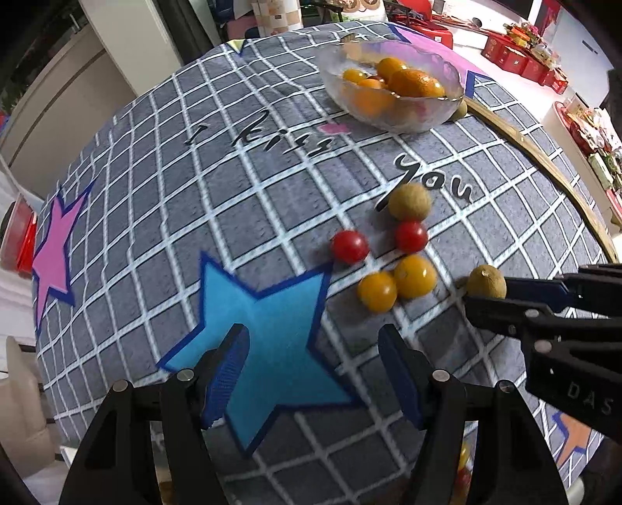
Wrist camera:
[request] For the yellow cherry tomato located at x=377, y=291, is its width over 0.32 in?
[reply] yes
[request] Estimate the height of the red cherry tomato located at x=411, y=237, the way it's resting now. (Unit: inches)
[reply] 0.6
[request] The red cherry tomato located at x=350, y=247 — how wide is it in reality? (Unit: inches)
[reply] 0.8
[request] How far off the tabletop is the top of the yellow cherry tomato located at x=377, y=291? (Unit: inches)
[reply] 0.7
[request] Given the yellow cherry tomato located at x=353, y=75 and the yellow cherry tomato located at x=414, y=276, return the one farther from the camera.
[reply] yellow cherry tomato located at x=353, y=75
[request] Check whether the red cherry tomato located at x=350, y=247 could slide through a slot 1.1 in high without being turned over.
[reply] yes
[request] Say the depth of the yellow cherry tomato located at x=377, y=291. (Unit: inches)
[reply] 4.7
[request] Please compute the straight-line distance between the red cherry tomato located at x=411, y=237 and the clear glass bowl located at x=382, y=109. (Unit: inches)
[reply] 3.6
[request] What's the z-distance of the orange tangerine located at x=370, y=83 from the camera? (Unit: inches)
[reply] 5.6
